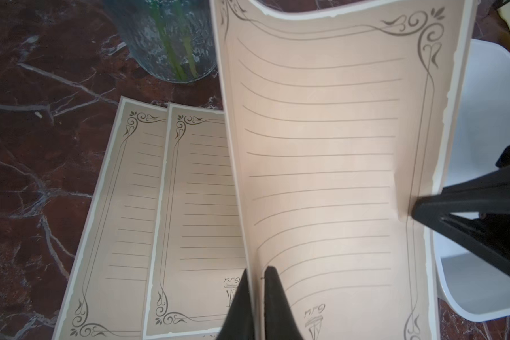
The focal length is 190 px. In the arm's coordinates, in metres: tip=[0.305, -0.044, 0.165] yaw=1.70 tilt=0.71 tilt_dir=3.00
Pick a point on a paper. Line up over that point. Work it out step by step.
Paper: pixel (338, 82)
Spot straight below the gripper: (233, 238)
Offset right in the image ~ 0.052 m
Offset up in the image ~ 0.108 m
Image right, in the arm's axes = (cos(yaw), sin(yaw)) = (cos(1.70), sin(1.70)) = (-0.129, 0.992)
Image up, in the arm's axes = (-sin(yaw), cos(yaw)) = (-0.992, -0.129)
Move = offset right * image right + offset up * image up = 0.052 * (-0.129, 0.992) + 0.108 * (-0.992, -0.129) = (-0.114, 0.038) m
Target = tip + move = (0.305, -0.044) + (-0.114, 0.038) = (0.191, -0.006) m
Distance to move = sqrt((-0.114)**2 + 0.038**2) = 0.120 m
Already lined up (within 0.02 m)? 0.120 >= 0.02, so no
